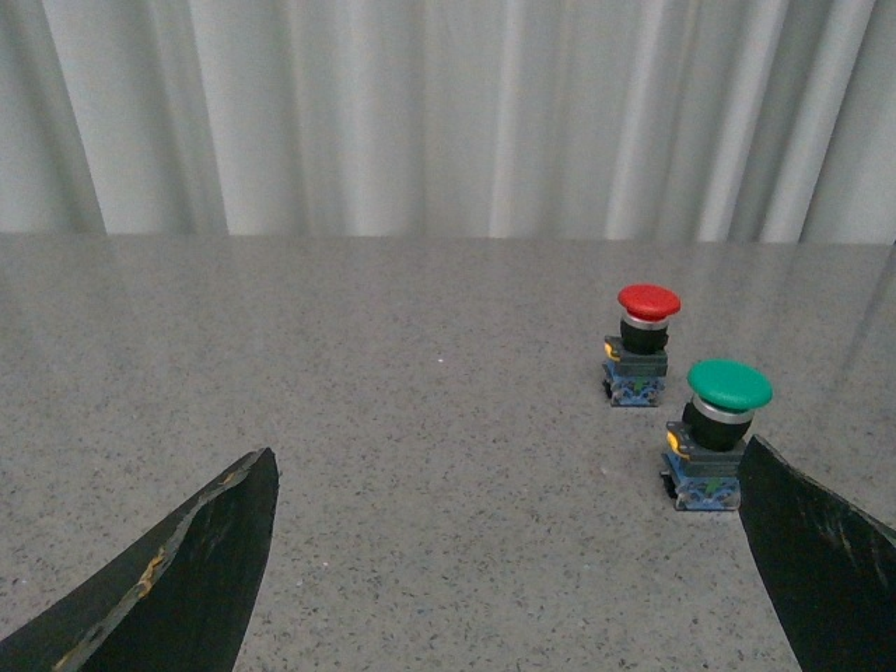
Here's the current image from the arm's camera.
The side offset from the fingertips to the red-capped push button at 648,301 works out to eleven centimetres right.
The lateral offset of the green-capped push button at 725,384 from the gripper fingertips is twelve centimetres right.
